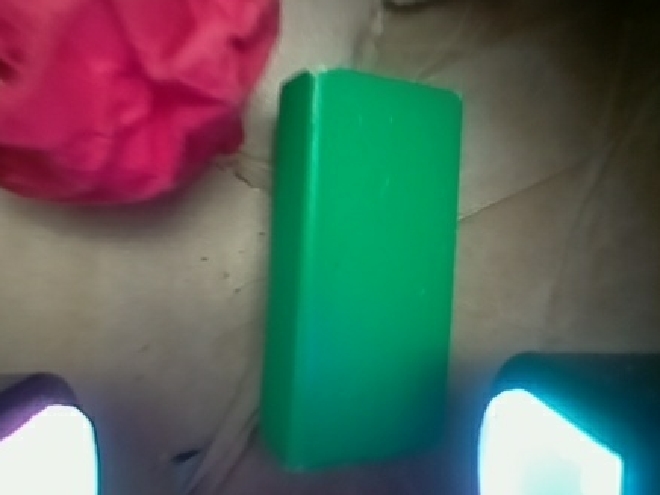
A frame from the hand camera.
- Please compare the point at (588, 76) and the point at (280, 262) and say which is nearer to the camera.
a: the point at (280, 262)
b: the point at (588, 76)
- a
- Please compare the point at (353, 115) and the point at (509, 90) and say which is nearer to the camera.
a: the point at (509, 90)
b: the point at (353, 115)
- b
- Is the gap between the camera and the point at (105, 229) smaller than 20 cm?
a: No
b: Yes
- b
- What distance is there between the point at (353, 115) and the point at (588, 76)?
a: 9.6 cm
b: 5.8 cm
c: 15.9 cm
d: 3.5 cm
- b
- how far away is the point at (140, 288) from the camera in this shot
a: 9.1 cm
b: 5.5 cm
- a
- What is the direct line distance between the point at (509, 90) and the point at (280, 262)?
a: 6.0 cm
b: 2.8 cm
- a
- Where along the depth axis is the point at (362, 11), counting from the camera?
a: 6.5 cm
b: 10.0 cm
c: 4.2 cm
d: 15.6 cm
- b
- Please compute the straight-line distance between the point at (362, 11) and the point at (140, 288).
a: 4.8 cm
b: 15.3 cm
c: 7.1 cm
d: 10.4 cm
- c
